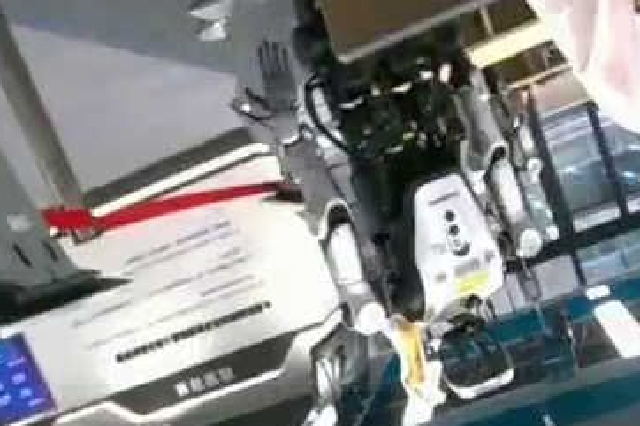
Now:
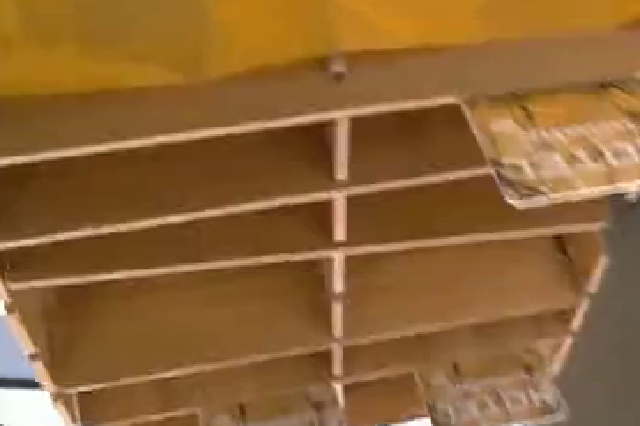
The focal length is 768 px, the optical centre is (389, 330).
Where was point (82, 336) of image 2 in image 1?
out of view
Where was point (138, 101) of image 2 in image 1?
out of view
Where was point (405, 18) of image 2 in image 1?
out of view
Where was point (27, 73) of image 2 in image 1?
out of view
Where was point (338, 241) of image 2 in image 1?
out of view
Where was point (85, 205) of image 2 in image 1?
out of view
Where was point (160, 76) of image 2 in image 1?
out of view
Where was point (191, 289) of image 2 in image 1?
out of view
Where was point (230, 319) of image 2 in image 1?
out of view
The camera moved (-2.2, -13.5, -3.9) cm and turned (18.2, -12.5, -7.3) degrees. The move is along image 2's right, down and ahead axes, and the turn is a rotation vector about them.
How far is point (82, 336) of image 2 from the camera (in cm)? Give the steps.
Match in image 1: out of view, so can't triangulate
Estimated depth ≈ 27.2 cm
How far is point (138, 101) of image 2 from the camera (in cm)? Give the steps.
Match in image 1: out of view, so can't triangulate
Estimated depth ≈ 19.4 cm
